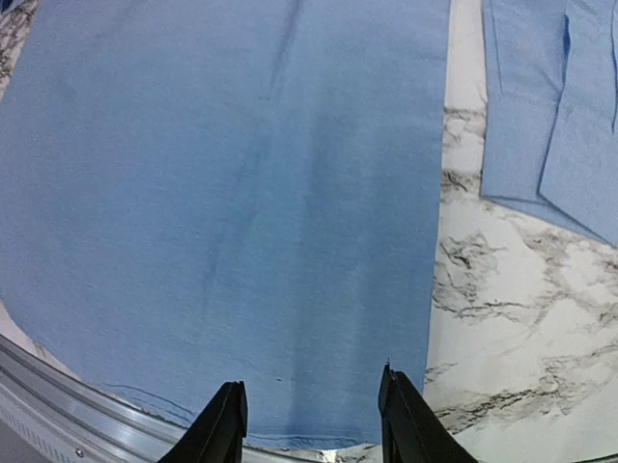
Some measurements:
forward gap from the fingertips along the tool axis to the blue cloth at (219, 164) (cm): 11.5
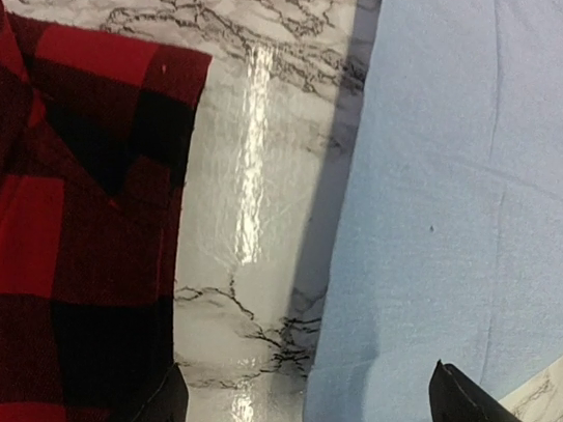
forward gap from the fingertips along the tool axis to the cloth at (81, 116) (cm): 3.0
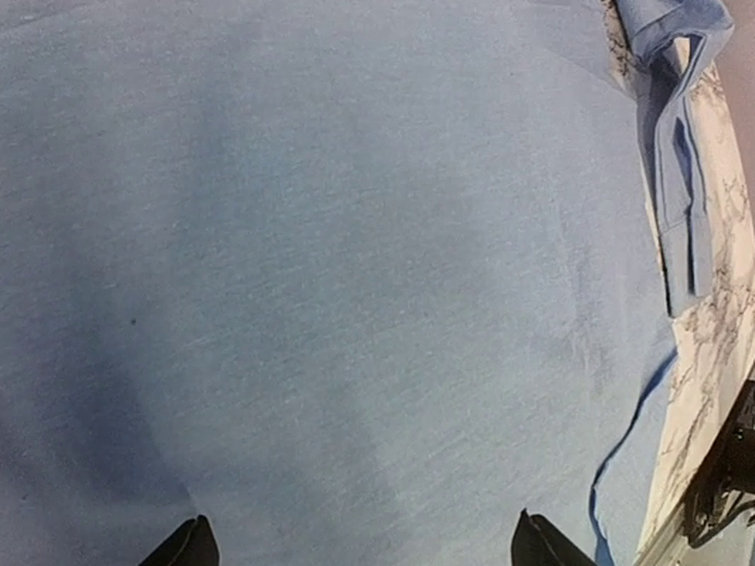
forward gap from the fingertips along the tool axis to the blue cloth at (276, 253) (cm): 6.1
